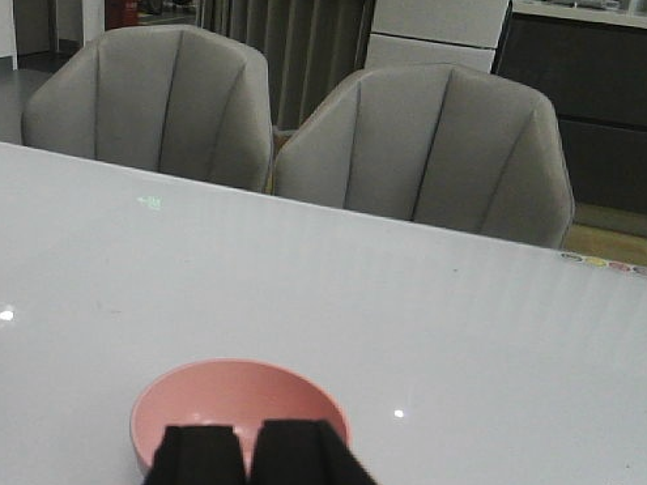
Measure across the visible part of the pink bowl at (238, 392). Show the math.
True size ≈ 13.4 cm
Opposite edges: (132, 415), (339, 410)
Size in the image = √((339 - 132)² + (415 - 410)²) = 207 px
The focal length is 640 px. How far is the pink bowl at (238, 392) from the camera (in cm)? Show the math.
Distance = focal length · true size / size in the image = 640 · 13.4 / 207 = 41.4 cm
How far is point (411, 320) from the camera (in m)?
0.642
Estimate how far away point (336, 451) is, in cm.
9.4
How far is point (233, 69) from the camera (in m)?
1.175
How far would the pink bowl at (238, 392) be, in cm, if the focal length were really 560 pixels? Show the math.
Distance = focal length · true size / size in the image = 560 · 13.4 / 207 = 36.3 cm
